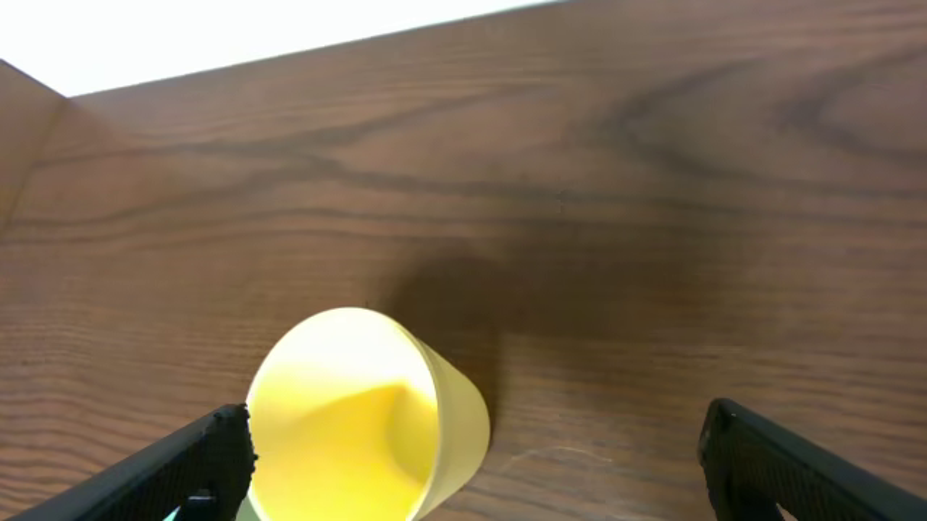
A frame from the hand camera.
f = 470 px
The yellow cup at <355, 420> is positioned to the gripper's left.
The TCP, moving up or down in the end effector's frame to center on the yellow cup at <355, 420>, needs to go 7.9 cm down.
